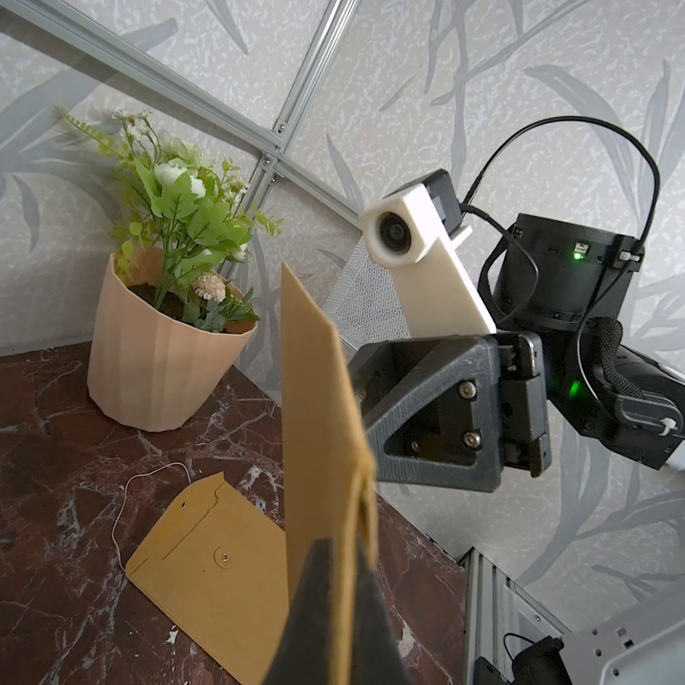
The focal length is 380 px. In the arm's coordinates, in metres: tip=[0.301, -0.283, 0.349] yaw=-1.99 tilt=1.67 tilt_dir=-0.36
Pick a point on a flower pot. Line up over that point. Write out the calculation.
Flower pot: at (161, 362)
Where the gripper would land: below the picture
Error right in the picture ~ -0.134 m
Error up in the picture ~ 0.356 m
Picture right, in the arm's axes = (cos(yaw), sin(yaw)) = (cos(-1.99), sin(-1.99)) = (-0.407, -0.913)
Picture up, in the arm's axes = (-sin(yaw), cos(yaw)) = (0.913, -0.407)
Move = error right * picture right + error up * picture up = -0.134 * (-0.407, -0.913) + 0.356 * (0.913, -0.407) = (0.380, -0.023) m
Target = tip + move = (0.301, -0.283) + (0.380, -0.023) = (0.681, -0.306) m
Length of the move = sqrt(0.380**2 + (-0.023)**2) = 0.381 m
Lined up already (within 0.02 m)? 0.381 >= 0.02, so no
